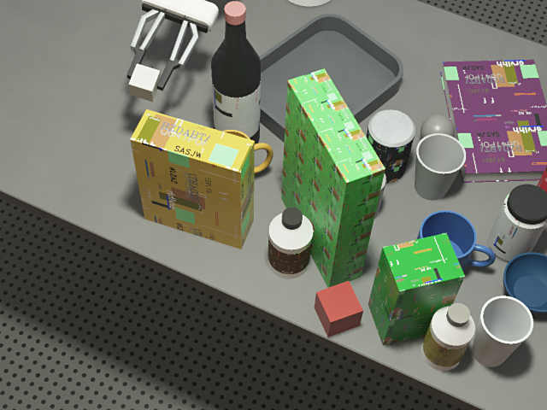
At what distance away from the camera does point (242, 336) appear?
1.97 metres

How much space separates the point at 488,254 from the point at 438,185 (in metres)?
0.14

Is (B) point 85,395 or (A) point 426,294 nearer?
(A) point 426,294

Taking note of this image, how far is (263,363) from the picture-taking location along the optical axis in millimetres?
1941

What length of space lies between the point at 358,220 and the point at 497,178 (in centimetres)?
36.8

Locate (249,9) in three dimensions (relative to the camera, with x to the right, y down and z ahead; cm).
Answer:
(-4.6, -36.7, 167.9)

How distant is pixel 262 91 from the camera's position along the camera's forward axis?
5.148 feet

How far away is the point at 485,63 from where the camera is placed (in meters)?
1.58

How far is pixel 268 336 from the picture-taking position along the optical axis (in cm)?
197.6

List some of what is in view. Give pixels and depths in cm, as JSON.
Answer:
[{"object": "bottle", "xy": [448, 336], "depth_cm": 121.9}, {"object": "jar", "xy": [519, 222], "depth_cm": 131.0}]

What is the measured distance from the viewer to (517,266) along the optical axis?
137.5cm

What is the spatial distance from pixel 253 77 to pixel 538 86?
536 mm

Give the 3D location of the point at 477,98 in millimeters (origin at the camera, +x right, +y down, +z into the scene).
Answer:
(351, -183, 1541)

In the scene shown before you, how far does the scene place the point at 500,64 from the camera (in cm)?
158.4

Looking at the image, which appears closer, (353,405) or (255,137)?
(255,137)

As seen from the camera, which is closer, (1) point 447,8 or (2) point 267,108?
(2) point 267,108

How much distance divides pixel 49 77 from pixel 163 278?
2.060ft

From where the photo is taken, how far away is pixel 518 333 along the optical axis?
1.27 metres
